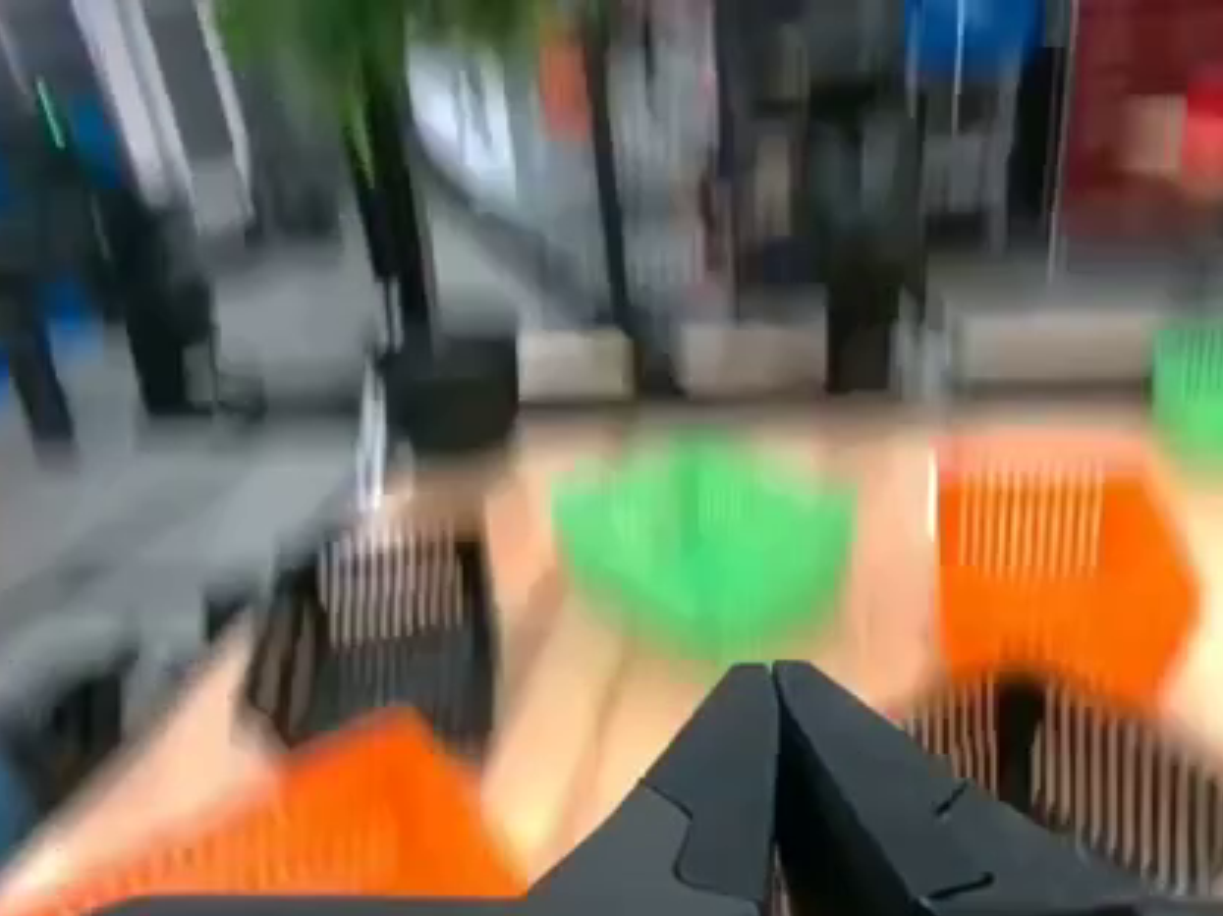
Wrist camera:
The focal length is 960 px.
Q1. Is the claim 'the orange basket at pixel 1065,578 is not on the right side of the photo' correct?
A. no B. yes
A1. A.

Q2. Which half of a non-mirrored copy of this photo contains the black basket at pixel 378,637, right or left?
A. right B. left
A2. B.

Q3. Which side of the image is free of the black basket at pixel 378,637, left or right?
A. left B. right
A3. B.

